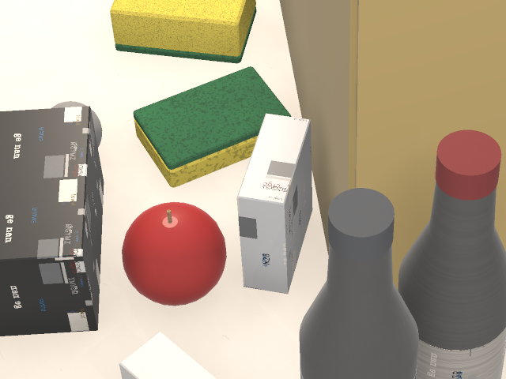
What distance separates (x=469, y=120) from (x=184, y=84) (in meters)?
0.356

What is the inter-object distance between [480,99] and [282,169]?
0.574 ft

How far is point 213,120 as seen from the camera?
0.977 meters

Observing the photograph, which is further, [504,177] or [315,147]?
[315,147]

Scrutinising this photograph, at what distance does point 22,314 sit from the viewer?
2.865 feet

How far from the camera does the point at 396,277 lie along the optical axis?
2.672 feet

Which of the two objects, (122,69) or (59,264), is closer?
(59,264)

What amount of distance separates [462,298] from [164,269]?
0.222 meters

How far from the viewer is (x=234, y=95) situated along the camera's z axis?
993 mm

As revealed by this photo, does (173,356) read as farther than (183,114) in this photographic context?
No

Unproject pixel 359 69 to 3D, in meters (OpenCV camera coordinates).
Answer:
(0.052, -0.059, 0.691)

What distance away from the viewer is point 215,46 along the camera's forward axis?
104.4 cm

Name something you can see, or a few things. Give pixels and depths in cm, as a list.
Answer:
- box (275, 203): 84.0 cm
- bottle (459, 266): 69.4 cm

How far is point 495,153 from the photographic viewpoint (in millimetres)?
660

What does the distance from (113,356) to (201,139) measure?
173 mm

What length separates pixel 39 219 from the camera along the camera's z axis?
33.66 inches

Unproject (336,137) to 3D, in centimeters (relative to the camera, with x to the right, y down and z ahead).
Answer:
(4.7, -2.9, 79.2)

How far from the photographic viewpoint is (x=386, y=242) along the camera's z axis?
2.096 feet
